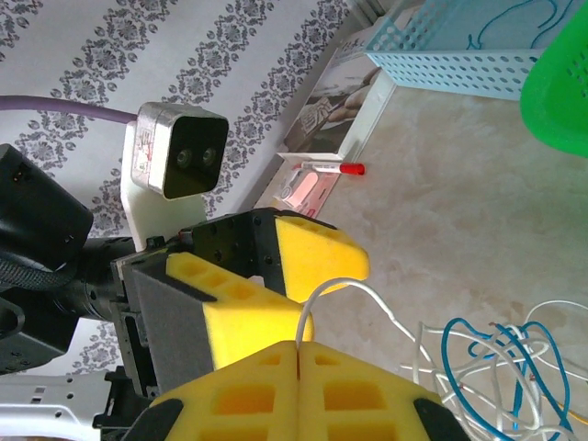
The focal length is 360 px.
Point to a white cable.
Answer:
[363,289]

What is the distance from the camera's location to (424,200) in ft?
1.369

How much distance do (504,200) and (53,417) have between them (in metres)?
0.495

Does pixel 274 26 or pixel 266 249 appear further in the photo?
pixel 274 26

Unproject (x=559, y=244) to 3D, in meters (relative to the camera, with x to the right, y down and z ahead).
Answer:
(0.219, 0.017, 0.295)

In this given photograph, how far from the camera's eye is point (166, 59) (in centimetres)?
62.2

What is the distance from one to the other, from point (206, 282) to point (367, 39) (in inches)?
24.20

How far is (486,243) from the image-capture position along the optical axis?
340mm

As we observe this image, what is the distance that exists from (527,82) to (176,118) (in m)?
0.268

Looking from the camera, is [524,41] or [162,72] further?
[162,72]

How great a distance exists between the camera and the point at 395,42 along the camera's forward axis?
53.1 centimetres

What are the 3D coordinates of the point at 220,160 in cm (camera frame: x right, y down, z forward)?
(-4.0, -3.5, 19.6)

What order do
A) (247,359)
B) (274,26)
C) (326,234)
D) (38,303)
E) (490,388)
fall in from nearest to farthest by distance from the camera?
1. (247,359)
2. (326,234)
3. (38,303)
4. (490,388)
5. (274,26)

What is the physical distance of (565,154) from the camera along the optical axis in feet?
1.076

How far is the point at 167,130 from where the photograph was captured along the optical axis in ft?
0.517

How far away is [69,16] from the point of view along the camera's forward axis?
21.31 inches

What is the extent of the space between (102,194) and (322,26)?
543 mm

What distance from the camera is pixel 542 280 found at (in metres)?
0.292
